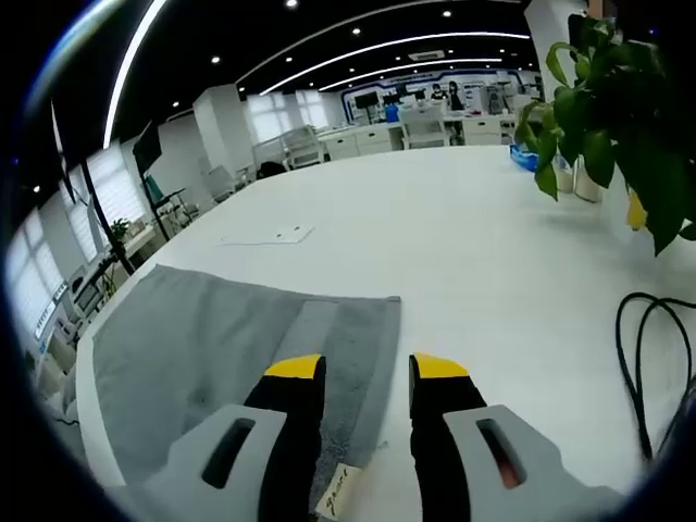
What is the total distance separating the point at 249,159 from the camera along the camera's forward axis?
3.949 m

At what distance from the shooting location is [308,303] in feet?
0.744

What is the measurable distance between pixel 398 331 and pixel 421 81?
671.7 cm

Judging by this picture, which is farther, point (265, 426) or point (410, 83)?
point (410, 83)

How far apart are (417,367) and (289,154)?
3023mm

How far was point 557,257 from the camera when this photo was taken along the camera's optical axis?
18.4 cm

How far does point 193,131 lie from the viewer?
345.4 centimetres

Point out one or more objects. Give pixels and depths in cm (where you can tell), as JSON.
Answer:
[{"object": "black cable", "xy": [653, 359]}, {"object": "label", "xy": [339, 489]}, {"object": "potted plant", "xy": [609, 109]}, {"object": "lighter band", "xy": [309, 330]}, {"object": "towel", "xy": [196, 337], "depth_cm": 21.3}]

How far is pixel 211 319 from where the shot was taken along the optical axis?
0.236 metres

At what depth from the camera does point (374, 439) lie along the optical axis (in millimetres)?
107

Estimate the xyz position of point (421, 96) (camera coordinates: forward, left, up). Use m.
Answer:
(4.446, -1.454, 3.768)

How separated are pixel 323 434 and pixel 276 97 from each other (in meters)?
6.709

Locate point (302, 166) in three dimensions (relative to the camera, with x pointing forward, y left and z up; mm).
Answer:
(2690, 721, 1089)

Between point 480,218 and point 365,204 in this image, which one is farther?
point 365,204

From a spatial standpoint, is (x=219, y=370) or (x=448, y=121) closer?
(x=219, y=370)

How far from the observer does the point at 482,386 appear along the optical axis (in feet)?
0.386

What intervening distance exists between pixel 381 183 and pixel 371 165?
0.673ft

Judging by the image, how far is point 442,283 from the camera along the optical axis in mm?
207
